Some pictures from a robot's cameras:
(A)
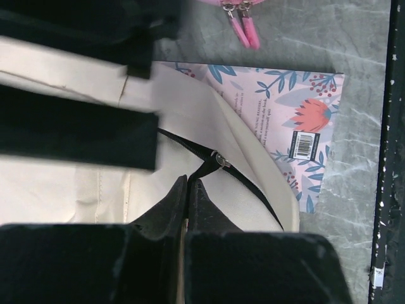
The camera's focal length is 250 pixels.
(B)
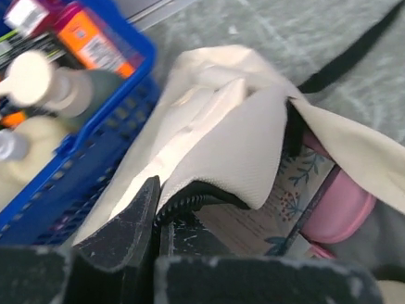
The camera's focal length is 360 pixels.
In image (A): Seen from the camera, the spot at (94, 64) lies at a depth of 220 mm.
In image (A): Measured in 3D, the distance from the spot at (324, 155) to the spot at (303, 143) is 22 mm.
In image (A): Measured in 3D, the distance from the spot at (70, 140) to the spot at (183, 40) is 197 mm.
